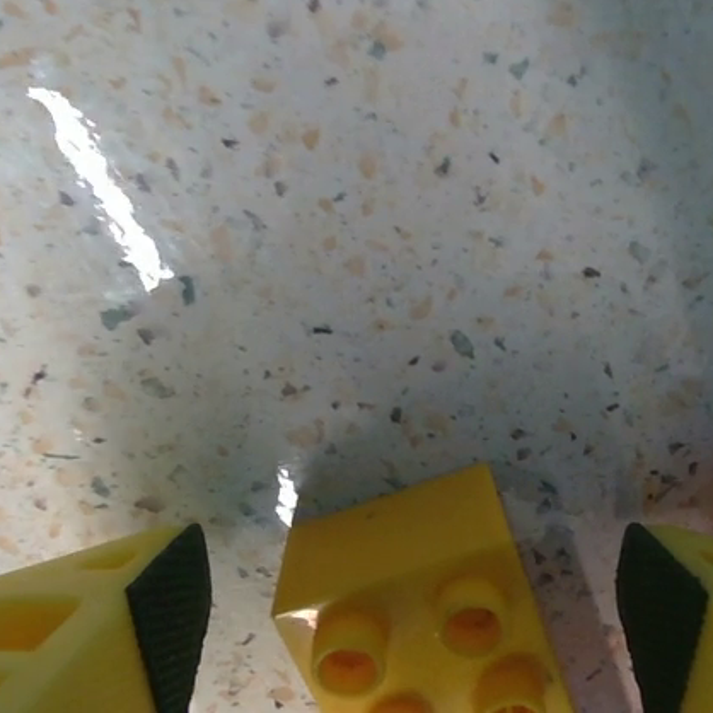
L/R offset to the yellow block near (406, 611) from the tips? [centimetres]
left: 0.1
